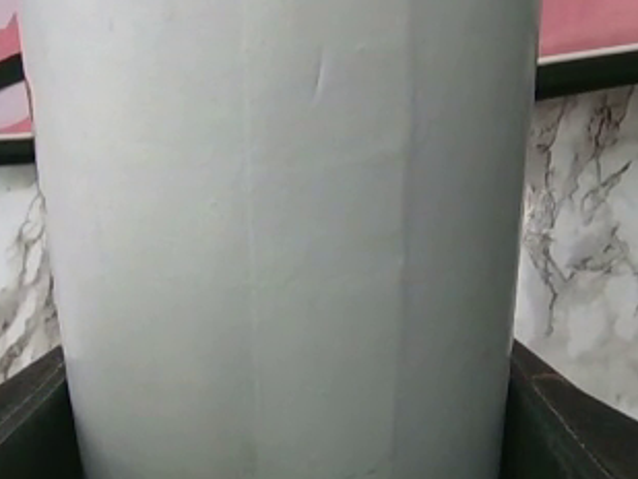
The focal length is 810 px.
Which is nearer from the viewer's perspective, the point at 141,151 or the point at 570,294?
the point at 141,151

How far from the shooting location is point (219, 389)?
0.09 m

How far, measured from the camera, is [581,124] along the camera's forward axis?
36.1 cm

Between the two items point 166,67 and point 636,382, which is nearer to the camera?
point 166,67

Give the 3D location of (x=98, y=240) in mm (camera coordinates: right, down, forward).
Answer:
(-23, 0, 86)

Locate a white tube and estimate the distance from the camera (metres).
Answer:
(288,195), 0.078 metres

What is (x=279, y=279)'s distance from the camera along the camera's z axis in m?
0.08

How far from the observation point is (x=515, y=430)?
0.365ft

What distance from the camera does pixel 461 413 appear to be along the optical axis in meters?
0.10

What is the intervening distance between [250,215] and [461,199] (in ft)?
0.07

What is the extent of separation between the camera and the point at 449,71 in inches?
3.10

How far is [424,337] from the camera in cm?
8.7

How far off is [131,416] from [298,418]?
0.065ft

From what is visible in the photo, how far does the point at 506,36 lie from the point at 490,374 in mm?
41

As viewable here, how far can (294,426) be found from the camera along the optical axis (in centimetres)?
8.6

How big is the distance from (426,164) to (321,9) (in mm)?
19

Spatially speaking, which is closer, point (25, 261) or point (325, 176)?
point (325, 176)

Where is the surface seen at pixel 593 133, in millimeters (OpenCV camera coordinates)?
(123, -47, 358)
